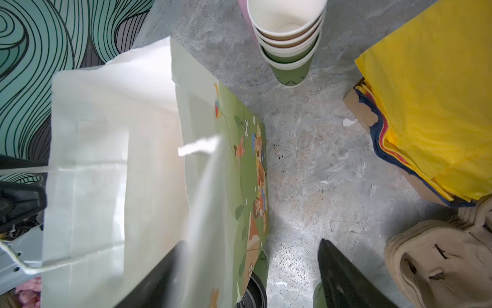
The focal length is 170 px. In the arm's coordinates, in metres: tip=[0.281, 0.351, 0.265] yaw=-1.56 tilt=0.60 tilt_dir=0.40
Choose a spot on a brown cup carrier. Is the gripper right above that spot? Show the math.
Brown cup carrier: at (438, 258)
Spot straight below the gripper: (283, 191)
Offset right in the picture ≈ 0.223 m
Offset up in the picture ≈ -0.078 m
Picture right, in the arm's axes = (cos(yaw), sin(yaw)) = (cos(-1.56), sin(-1.56)) = (0.011, -1.000)
Picture up, in the arm's axes = (-sin(yaw), cos(yaw)) = (1.000, 0.011)
Move = offset right × picture right + offset up × picture up = 0.223 × (0.011, -1.000) + (-0.078) × (1.000, 0.011) = (-0.076, -0.224) m
Target = tip + move = (0.281, 0.351) + (-0.076, -0.224) = (0.205, 0.127) m
Distance to move = √((-0.076)² + (-0.224)²) = 0.237 m
Lined up (within 0.02 m)? 0.237 ≥ 0.02, so no
